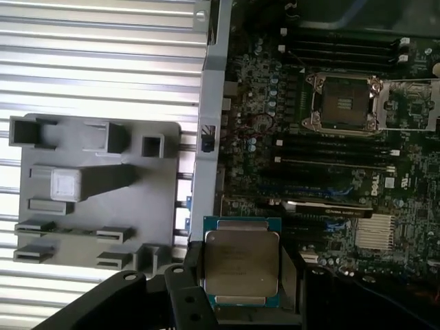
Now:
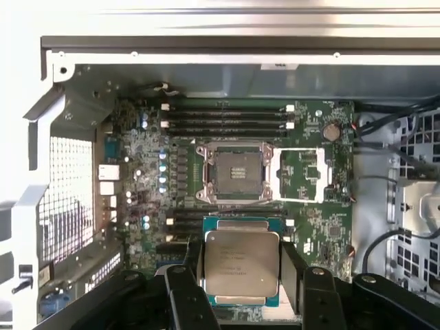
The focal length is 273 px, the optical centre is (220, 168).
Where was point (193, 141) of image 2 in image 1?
[302, 70]
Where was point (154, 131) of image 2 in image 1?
[265, 58]
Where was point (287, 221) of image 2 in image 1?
[393, 151]
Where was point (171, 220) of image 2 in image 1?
[280, 142]
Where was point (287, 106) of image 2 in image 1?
[402, 39]
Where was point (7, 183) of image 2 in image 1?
[111, 103]
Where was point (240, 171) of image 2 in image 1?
[346, 102]
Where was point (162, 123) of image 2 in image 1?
[280, 46]
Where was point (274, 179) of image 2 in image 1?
[381, 111]
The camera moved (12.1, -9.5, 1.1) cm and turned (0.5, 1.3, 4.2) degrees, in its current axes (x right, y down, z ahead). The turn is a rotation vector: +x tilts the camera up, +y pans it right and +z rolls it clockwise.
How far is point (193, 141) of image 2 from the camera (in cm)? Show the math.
In image 1: (302, 70)
Lens distortion: small
With the camera's turn undone = (302, 70) rotated by (-0.5, -1.3, -4.2) degrees = (288, 68)
Shift in x = 288 − 193 = 95 px
Pixels from centre = 288 − 220 = 68 px
Depth = (focal length × move right − pixels from centre × move ahead) ÷ shift = (273 × 12.1 − 68 × 1.1) ÷ 95 = (3303.3 − 74.8) ÷ 95 = 3228.5 ÷ 95 = 34.0 cm
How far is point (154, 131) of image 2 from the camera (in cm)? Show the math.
In image 1: (265, 58)
Lens distortion: small
With the camera's turn undone = (265, 58) rotated by (-0.5, -1.3, -4.2) degrees = (250, 58)
Shift in x = 250 − 154 = 96 px
Pixels from centre = 250 − 220 = 30 px
Depth = (focal length × move right − pixels from centre × move ahead) ÷ shift = (273 × 12.1 − 30 × 1.1) ÷ 96 = (3303.3 − 33) ÷ 96 = 3270.3 ÷ 96 = 34.1 cm
